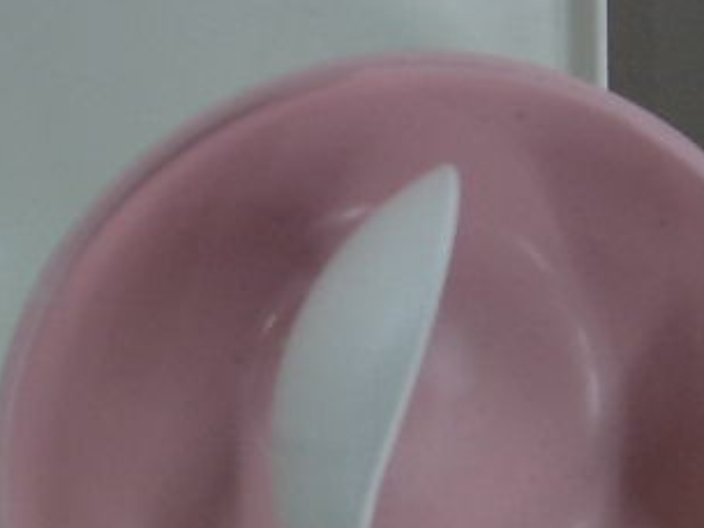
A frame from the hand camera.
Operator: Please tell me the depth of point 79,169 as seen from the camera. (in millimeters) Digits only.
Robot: 264
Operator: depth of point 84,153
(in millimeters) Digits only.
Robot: 264
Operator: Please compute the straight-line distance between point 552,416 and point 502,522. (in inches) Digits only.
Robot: 1.0
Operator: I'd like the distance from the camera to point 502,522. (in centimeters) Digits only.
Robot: 22.3
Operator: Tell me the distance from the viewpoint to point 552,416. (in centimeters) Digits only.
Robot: 22.3
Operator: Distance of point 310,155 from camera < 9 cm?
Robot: No
